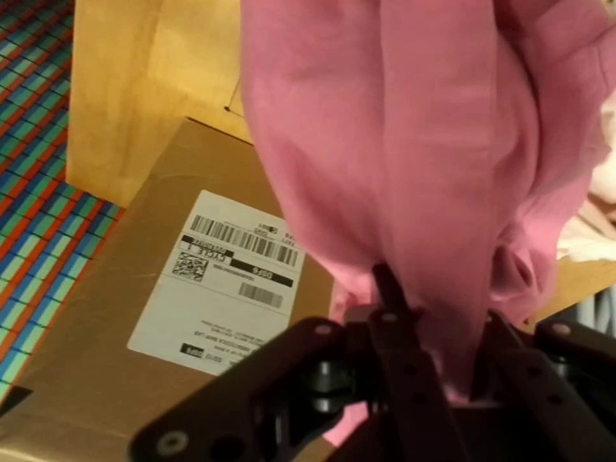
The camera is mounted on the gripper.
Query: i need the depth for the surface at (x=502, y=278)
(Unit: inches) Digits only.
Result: 6.0
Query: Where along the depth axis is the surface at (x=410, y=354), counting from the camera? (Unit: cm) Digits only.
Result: 10.3
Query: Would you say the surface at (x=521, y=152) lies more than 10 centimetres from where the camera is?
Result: Yes
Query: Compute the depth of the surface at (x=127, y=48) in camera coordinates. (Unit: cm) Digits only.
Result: 42.4
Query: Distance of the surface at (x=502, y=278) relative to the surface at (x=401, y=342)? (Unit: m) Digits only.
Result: 0.058
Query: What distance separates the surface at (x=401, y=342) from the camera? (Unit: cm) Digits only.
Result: 11.4
